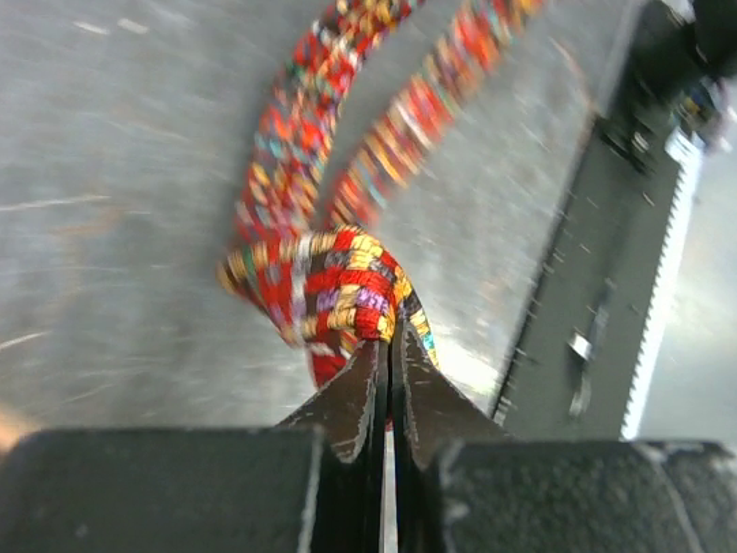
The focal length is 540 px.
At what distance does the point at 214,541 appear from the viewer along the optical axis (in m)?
0.032

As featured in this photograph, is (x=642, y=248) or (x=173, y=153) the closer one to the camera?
(x=173, y=153)

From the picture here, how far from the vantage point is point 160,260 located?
1.130 ft

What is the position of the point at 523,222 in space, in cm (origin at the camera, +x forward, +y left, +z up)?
(44.2, -13.0, 4.5)

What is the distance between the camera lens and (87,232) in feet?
1.096

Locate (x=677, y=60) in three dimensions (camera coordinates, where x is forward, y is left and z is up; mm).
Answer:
(458, -277, 193)

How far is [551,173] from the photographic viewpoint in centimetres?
46.2

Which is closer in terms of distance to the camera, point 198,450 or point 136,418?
point 198,450

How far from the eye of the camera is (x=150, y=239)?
1.131 ft

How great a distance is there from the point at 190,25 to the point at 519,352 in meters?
0.343

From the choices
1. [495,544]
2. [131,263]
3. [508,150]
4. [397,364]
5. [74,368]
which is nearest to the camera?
[495,544]

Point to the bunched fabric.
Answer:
(328, 281)

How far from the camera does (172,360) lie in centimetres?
33.6

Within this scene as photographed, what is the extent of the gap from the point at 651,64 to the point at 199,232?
43.3cm

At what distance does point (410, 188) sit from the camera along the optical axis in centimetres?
41.3

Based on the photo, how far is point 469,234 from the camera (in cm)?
42.2

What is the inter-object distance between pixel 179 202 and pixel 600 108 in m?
0.390

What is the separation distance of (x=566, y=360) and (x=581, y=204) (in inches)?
5.50
